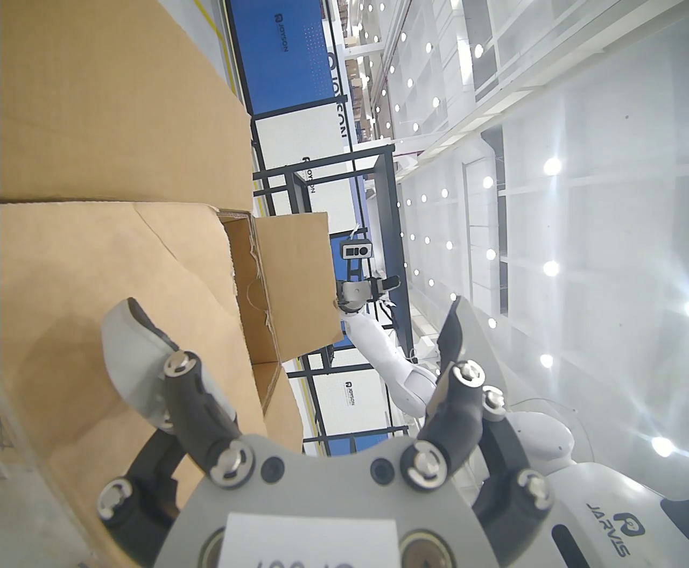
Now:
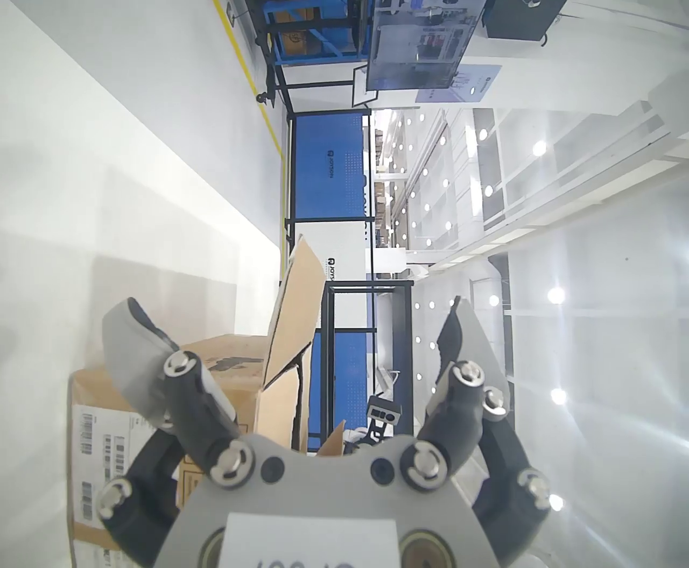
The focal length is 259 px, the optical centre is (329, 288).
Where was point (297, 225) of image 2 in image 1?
[258, 123]
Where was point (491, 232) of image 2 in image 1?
[484, 101]
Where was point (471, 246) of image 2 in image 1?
[462, 123]
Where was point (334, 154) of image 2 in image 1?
[284, 19]
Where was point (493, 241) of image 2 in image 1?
[486, 112]
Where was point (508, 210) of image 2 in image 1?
[502, 72]
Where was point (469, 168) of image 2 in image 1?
[454, 24]
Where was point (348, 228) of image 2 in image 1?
[319, 118]
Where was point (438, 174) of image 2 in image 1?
[419, 37]
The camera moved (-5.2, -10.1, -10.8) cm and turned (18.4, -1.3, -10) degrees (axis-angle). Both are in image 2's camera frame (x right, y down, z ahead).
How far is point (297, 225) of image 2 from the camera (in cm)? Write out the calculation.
In image 1: (258, 123)
Lens distortion: small
With the camera's turn undone = (258, 123) rotated by (-18.4, 1.3, 10) degrees = (292, 216)
Disparity in y = 216 - 225 = -9 px, too small to triangulate
Depth ~ 335.9 cm
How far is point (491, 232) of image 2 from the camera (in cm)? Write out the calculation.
In image 1: (484, 101)
Lens distortion: too large to triangulate
Depth ~ 437.1 cm
